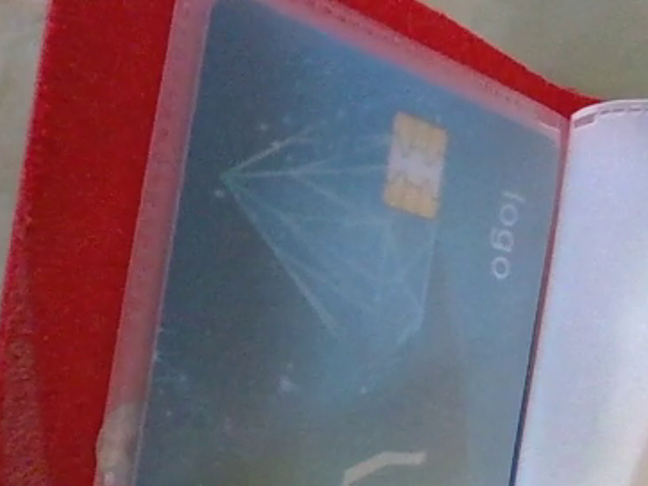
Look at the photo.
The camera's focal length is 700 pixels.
In this image, the depth of point [106, 67] is roughly six centimetres.
The distance from the camera to point [438, 290] is eight centimetres.
Of point [602, 367] and point [84, 288], the lower depth value goes to point [84, 288].
The distance from the camera to point [636, 140] is nine centimetres.
